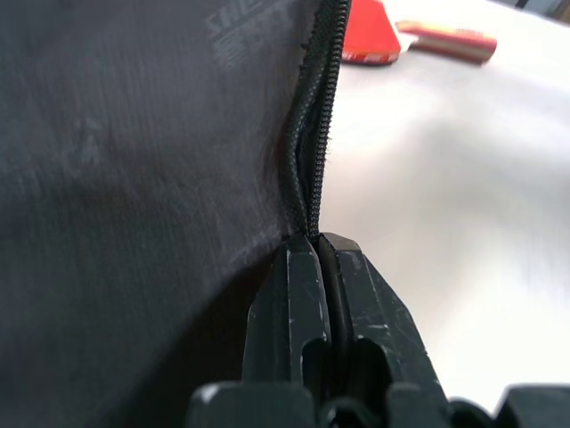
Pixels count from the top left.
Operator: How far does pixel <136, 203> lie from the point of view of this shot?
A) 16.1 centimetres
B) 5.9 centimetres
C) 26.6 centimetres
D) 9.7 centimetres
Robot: D) 9.7 centimetres
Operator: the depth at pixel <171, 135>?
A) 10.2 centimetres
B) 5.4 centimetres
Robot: A) 10.2 centimetres
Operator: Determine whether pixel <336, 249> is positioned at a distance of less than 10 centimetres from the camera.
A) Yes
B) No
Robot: A) Yes
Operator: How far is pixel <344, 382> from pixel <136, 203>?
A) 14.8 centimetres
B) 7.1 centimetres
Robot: B) 7.1 centimetres
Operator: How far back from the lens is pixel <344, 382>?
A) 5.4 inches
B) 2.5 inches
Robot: B) 2.5 inches
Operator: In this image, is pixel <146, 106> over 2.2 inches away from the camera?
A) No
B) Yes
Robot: B) Yes
